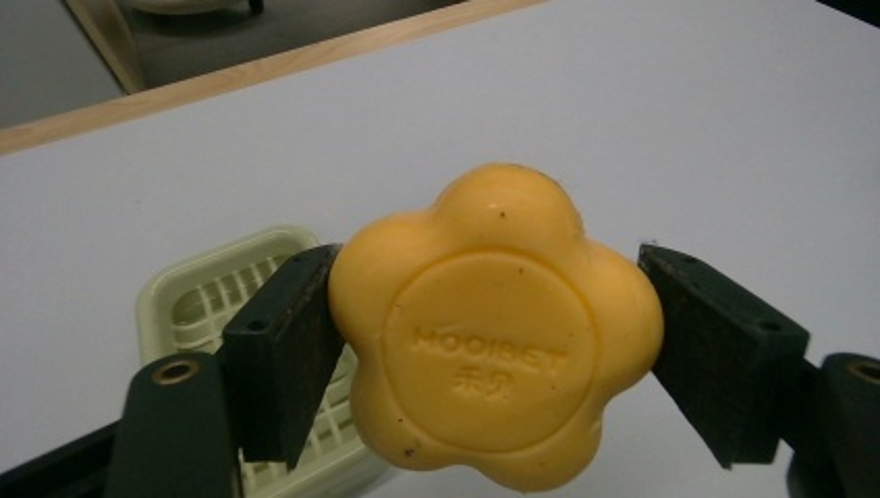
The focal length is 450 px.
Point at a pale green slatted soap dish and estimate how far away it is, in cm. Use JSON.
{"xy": [194, 295], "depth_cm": 21.7}
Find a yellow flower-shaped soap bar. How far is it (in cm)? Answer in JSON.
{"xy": [499, 320], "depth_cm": 7.3}
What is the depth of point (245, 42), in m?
1.553
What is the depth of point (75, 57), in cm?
109.1
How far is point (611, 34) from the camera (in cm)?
39.3
